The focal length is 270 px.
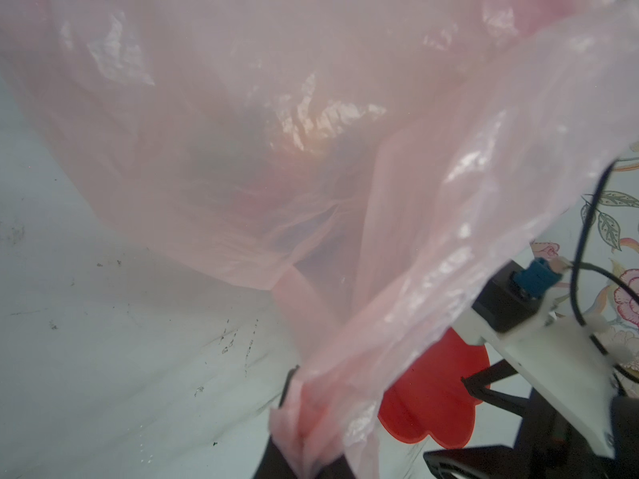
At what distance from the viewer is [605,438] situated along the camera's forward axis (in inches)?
5.64

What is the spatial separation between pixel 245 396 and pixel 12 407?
0.155 metres

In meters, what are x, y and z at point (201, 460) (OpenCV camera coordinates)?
(-0.093, 0.161, 0.209)

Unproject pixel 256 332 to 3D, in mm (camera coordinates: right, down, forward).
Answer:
(-63, 86, 266)

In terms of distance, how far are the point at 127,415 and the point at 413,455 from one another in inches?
11.69

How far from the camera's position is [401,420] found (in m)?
0.284

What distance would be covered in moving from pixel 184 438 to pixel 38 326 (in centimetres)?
13.2

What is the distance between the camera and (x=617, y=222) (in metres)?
0.665

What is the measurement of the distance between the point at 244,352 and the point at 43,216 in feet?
0.648

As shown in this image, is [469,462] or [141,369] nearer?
[469,462]

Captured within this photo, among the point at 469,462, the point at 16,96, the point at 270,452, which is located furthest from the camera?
the point at 16,96

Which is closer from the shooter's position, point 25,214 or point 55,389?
point 55,389

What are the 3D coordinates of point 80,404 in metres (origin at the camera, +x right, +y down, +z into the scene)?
(-0.168, 0.109, 0.181)

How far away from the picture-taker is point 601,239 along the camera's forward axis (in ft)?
2.235

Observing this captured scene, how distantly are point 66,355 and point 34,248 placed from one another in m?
0.081

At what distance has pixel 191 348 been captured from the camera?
230 millimetres

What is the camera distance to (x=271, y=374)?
26.0 centimetres

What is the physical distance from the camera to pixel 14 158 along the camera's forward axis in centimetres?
20.4

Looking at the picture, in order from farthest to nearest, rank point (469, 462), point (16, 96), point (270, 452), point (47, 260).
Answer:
point (16, 96) > point (47, 260) > point (469, 462) > point (270, 452)

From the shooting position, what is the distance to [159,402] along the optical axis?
0.206 meters

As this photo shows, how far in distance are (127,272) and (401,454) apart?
0.334m

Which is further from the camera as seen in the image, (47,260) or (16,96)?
(16,96)

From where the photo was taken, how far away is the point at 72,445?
0.173 m
